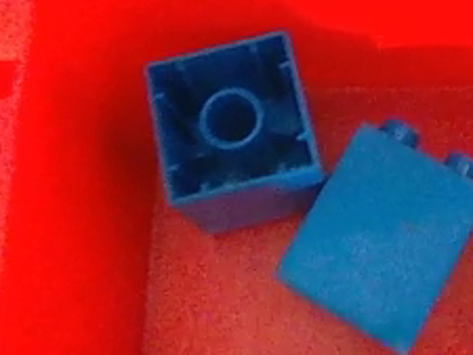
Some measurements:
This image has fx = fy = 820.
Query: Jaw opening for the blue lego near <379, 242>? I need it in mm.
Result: 31 millimetres.
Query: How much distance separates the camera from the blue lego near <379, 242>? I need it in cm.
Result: 17.1 centimetres.
